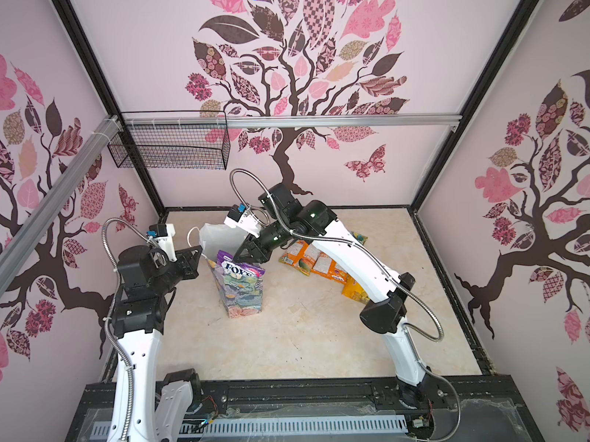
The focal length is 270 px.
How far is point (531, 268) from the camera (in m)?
0.71
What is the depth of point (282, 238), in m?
0.63
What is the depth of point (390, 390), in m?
0.76
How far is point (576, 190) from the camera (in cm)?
61.1
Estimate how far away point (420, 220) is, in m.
1.25
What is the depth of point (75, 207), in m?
0.74
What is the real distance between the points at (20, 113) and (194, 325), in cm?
70.6
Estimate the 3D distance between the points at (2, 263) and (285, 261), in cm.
76.3
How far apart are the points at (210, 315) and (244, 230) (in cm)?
43.3
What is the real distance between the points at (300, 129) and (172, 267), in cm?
68.8
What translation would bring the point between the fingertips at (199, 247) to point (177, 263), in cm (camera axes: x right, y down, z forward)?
-2.1, 3.2, -10.1
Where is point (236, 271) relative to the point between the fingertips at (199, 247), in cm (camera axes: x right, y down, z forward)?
10.0, 6.3, -0.5
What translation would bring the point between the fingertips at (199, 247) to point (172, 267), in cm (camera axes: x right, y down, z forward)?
-2.6, 3.9, -11.6
